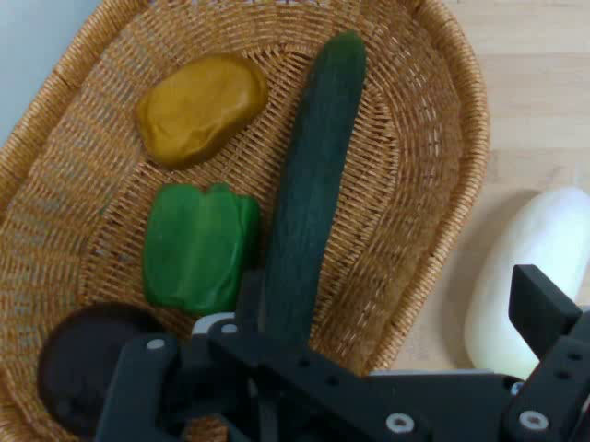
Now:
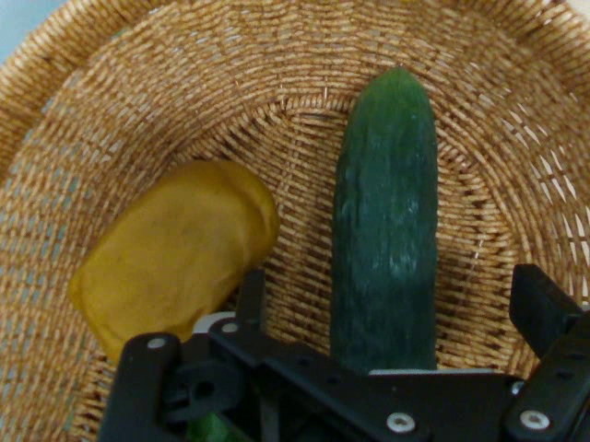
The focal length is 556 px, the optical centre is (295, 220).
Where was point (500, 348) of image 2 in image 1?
[380, 203]
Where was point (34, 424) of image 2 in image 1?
[81, 203]
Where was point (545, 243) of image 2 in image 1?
[416, 146]
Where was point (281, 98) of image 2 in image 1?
[282, 41]
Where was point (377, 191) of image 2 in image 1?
[327, 84]
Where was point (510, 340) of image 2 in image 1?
[387, 199]
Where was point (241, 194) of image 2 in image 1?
[251, 71]
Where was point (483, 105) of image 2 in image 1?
[395, 64]
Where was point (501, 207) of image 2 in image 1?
[396, 124]
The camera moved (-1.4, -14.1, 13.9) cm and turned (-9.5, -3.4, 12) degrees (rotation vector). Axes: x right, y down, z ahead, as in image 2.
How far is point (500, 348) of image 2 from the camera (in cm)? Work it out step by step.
Match in image 1: (380, 203)
Lens distortion: small
Without the rotation = (380, 203) rotated by (9.5, 3.4, -12) degrees = (401, 88)
Disparity in y = 88 - 348 = -260 px
Pixels from centre = 88 - 220 = -132 px
Depth = (focal length * move down - pixels from centre * move ahead) / disparity = (556 * (-14.1) - (-132) * 13.9) / (-260) = (-7839.6 - (-1834.8)) / (-260) = -6004.8 / (-260) = 23.1 cm
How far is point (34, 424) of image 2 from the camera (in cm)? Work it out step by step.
Match in image 1: (81, 203)
Lens distortion: small
Without the rotation = (81, 203) rotated by (9.5, 3.4, -12) degrees = (107, 153)
Disparity in y = 153 - 424 = -271 px
Pixels from centre = 153 - 220 = -67 px
Depth = (focal length * move down - pixels from centre * move ahead) / disparity = (556 * (-14.1) - (-67) * 13.9) / (-271) = (-7839.6 - (-931.3)) / (-271) = -6908.3 / (-271) = 25.5 cm
